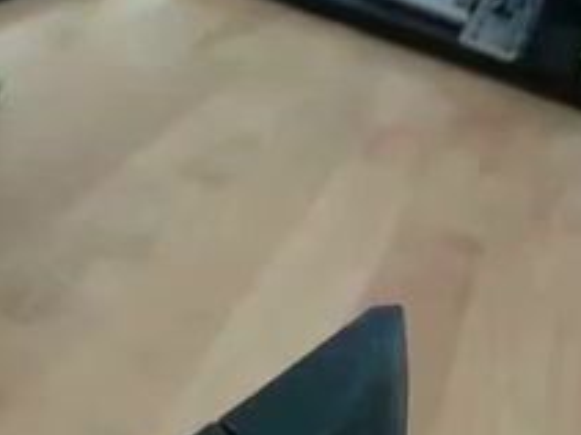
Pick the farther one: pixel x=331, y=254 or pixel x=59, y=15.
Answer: pixel x=59, y=15
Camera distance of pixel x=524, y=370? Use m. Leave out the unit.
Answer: 0.390
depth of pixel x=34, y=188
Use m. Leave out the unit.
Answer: 0.434
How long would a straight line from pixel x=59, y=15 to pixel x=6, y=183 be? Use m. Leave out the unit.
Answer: 0.213
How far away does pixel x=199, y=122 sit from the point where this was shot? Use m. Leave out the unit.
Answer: 0.530
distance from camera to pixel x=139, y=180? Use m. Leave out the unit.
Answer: 0.461
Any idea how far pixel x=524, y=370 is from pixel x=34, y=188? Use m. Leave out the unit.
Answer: 0.235
